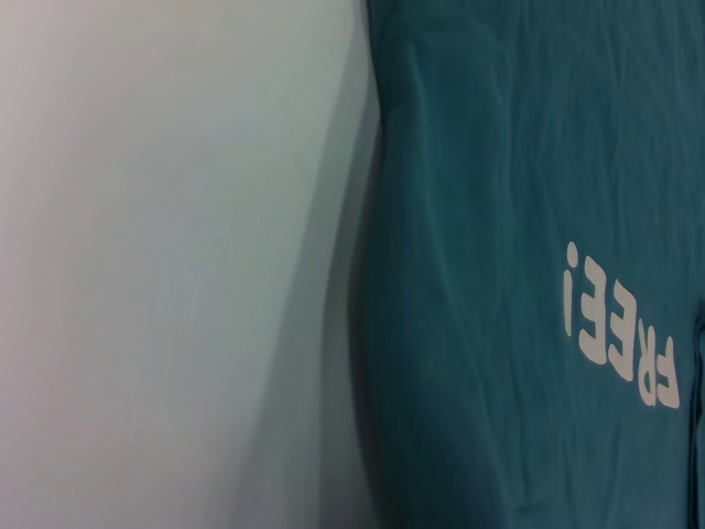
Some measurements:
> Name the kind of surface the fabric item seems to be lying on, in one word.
table
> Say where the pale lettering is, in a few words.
on the teal fabric
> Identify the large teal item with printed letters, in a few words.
a teal shirt
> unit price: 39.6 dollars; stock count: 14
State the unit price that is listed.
The unit price is 39.6 dollars.
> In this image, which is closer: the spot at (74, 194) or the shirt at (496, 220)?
the spot at (74, 194)
